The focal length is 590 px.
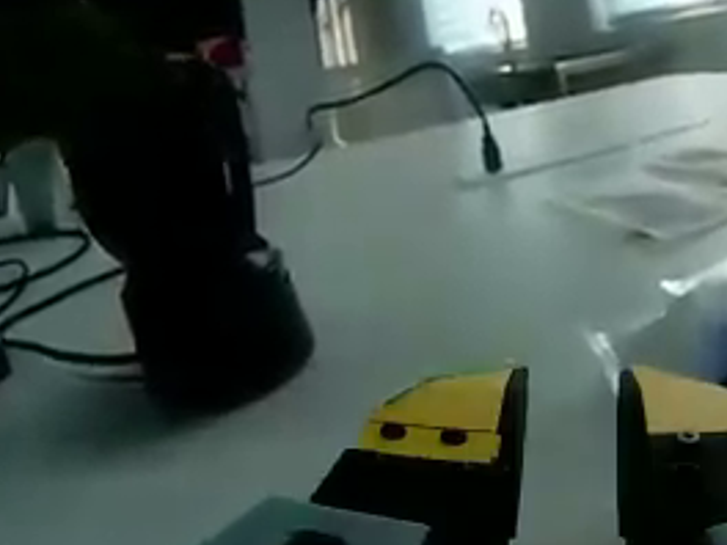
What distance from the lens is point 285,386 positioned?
25.4cm

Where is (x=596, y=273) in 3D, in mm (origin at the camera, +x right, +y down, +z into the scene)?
(116, 3, 278)

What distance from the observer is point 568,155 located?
560 mm

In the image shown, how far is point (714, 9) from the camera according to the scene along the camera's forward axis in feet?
4.718

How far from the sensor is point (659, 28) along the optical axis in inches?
68.85

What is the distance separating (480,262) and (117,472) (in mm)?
235

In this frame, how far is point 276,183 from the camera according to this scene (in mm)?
866

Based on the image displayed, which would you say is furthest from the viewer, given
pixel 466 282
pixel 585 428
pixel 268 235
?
pixel 268 235

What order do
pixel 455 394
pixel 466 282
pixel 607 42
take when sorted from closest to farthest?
1. pixel 455 394
2. pixel 466 282
3. pixel 607 42

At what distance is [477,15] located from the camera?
3459mm

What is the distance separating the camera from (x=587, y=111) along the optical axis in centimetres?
82.8

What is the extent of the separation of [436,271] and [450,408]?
250 mm

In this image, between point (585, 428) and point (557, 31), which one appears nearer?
point (585, 428)

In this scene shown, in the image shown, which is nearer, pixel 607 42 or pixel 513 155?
pixel 513 155

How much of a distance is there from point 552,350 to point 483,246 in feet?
0.508

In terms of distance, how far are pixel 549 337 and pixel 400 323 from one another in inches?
3.21

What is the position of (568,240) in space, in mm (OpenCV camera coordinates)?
(122, -18, 333)

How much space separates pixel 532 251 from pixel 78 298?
37.5 centimetres

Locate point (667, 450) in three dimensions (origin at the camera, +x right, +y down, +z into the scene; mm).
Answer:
(46, 31, 83)

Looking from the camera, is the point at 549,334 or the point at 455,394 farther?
the point at 549,334

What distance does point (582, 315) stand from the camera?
0.242 meters

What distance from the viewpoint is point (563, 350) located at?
221 mm

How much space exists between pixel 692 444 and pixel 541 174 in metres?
0.458
